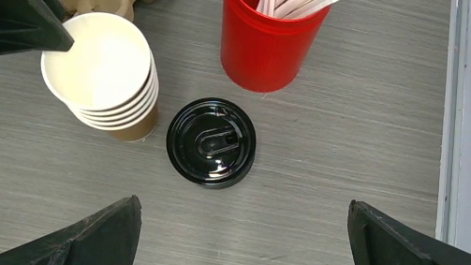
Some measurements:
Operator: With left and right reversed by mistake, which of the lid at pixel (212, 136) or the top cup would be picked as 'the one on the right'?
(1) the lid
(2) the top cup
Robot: 2
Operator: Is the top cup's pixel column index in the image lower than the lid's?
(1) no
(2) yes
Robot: 2
